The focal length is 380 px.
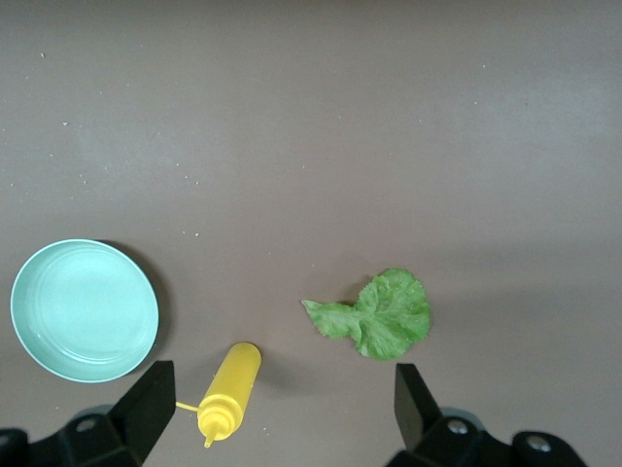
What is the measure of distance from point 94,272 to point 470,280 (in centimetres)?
51.2

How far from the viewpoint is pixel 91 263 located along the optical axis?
50.9 centimetres

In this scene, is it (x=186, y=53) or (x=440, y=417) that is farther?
(x=186, y=53)

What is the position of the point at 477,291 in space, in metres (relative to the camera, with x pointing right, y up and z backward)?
(0.223, -0.077, -0.509)

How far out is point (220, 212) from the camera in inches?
19.77

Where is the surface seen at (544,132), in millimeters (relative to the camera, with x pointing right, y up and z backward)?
(298, 132, -480)

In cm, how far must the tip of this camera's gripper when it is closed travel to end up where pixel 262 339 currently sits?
37.5

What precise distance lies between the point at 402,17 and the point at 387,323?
0.39m

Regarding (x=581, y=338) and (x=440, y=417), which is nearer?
(x=440, y=417)

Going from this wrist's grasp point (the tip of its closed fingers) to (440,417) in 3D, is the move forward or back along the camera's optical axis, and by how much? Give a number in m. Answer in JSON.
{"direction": "back", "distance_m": 0.052}

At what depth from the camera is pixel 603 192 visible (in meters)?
0.49

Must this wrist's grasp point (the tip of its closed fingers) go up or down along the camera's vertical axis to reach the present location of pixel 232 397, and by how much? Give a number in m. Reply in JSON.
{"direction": "down", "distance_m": 0.112}

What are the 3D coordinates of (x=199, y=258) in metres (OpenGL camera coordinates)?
(-0.155, -0.032, -0.511)

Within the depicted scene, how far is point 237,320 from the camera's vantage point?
521mm

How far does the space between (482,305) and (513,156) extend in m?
0.20

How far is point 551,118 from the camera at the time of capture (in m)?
0.48

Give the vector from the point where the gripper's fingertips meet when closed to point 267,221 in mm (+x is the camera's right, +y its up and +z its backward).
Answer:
(-50, 78, -338)

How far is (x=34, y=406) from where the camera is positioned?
1.787 feet

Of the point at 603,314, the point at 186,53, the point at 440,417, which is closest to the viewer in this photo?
the point at 440,417

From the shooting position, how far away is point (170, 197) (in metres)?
0.50

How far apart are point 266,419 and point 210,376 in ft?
0.34

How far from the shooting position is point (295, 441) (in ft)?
1.78

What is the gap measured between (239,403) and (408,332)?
23.9 cm

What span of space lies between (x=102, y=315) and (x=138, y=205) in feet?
0.54

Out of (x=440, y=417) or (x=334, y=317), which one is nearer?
(x=440, y=417)

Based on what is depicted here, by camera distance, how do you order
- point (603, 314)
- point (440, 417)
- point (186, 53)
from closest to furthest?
point (440, 417) → point (186, 53) → point (603, 314)

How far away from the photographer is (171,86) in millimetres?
482
